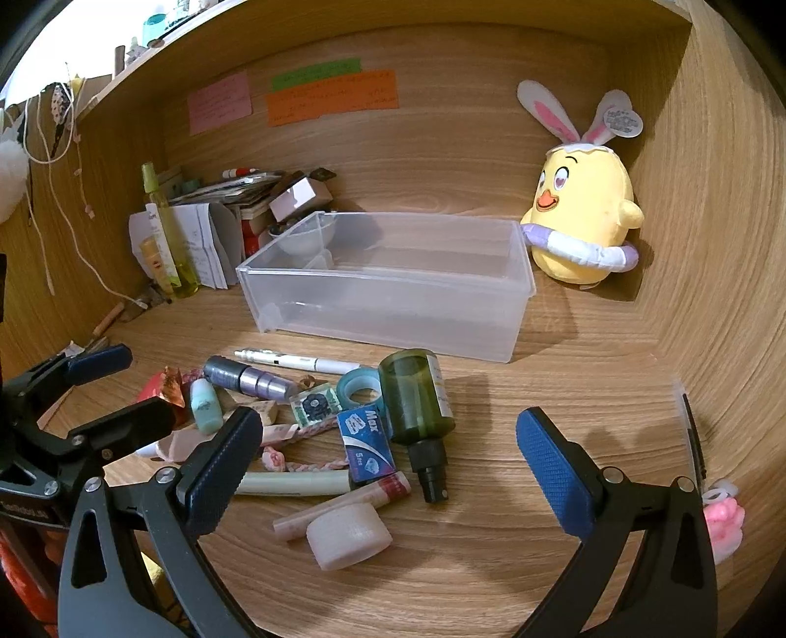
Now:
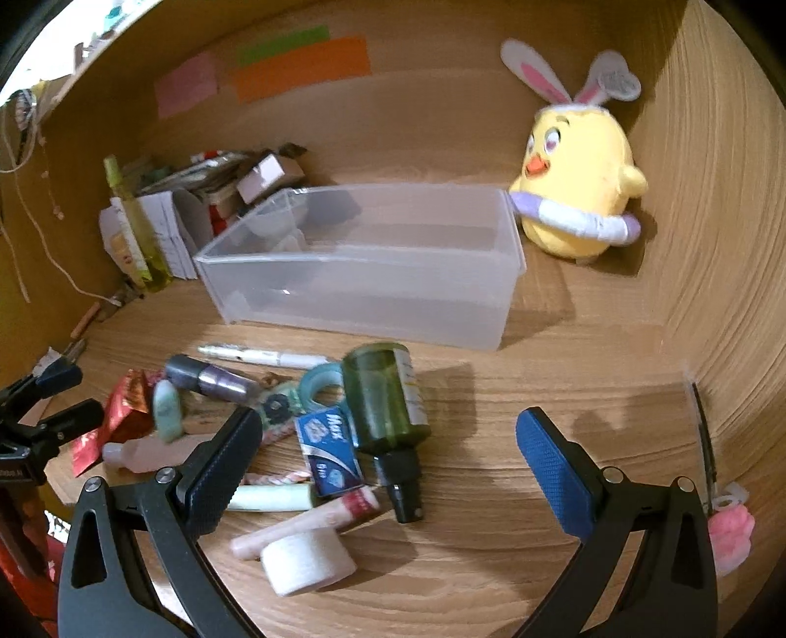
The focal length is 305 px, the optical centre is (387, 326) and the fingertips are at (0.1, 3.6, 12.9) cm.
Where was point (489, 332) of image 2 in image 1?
[502, 348]
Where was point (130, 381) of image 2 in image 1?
[166, 377]
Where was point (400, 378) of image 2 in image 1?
[431, 379]
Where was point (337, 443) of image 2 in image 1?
[373, 435]
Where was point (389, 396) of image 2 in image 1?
[421, 395]
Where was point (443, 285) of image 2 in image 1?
[465, 305]
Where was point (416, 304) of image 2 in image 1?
[440, 321]
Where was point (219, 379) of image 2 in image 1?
[259, 380]
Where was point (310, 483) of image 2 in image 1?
[348, 470]
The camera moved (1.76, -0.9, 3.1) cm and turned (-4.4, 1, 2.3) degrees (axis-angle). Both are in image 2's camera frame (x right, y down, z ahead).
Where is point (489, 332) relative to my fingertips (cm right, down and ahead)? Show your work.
Match in image 1: (502, 348)
Lens distortion: small
Corrected for the turn = (502, 348) rotated by (4.4, -1, -2.3) degrees = (496, 320)
Parallax in y = 320 - 332 = -12 px
Pixels from centre = 320 - 326 = -6 px
Depth = (focal length × move down - pixels from centre × move ahead) / parallax = (305 × (-0.9) - (-6) × 3.1) / (-12) = (-274.5 - (-18.6)) / (-12) = -255.9 / (-12) = 21.3 cm
Right of the camera ≈ 7.4 cm
Down from the camera ≈ 0.5 cm
From the fingertips = (right, down, depth) - fingertips = (7.4, 0.5, 21.3) - (0.1, 3.6, 12.9) = (7.3, -3.1, 8.4) cm
Between the fingers? no
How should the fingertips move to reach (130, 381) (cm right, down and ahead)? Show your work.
Match in image 1: (166, 377)
Lens distortion: too large to triangulate
Depth ≈ 18.9 cm
Right of the camera ≈ -22.1 cm
Down from the camera ≈ 4.7 cm
From the fingertips = (right, down, depth) - fingertips = (-22.1, 4.7, 18.9) - (0.1, 3.6, 12.9) = (-22.2, 1.1, 6.0) cm
Between the fingers? no
